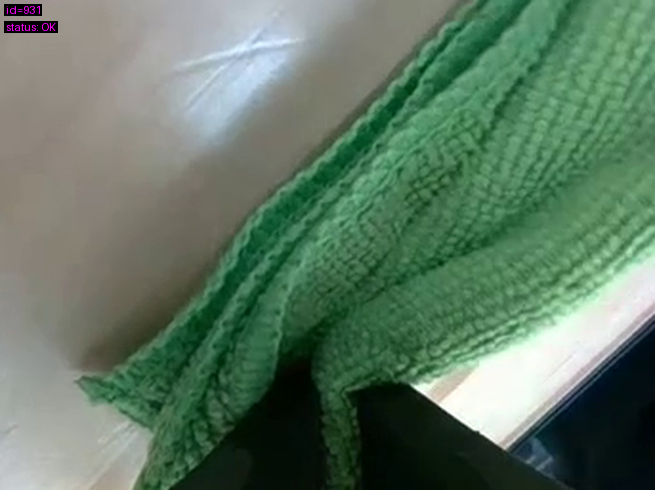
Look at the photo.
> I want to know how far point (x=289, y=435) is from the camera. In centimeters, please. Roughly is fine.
7 centimeters
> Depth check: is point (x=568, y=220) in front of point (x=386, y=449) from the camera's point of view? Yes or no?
no
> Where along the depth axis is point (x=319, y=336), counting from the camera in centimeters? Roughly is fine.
10 centimeters
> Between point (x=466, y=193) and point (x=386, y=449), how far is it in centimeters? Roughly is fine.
4 centimeters
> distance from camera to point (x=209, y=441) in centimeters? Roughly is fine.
9 centimeters
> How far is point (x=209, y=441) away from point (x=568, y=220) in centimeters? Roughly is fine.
7 centimeters
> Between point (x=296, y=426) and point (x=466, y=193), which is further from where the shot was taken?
point (x=466, y=193)
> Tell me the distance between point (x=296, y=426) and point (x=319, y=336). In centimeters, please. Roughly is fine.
3 centimeters
